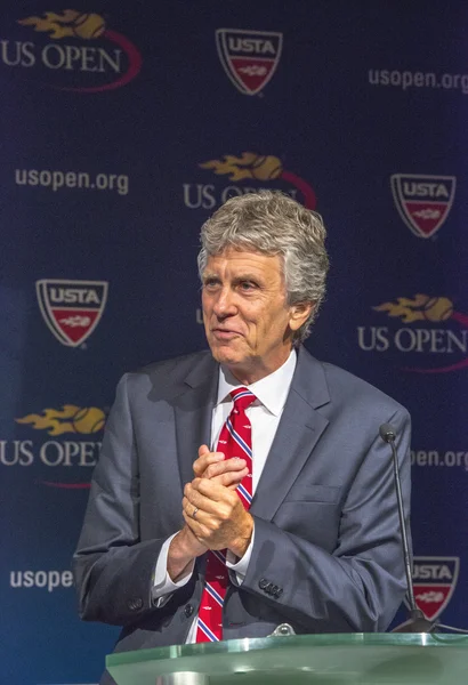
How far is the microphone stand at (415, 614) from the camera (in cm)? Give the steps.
Edge pixels: (393, 429), (406, 633)
Actual size ≈ 38.9 cm
Size in pixels = √((406 − 393)² + (633 − 429)²) = 204 px
Focal length ≈ 2520 px
Depth = focal length × actual size ÷ size in pixels = 2520 × 38.9 ÷ 204 = 480.5 cm
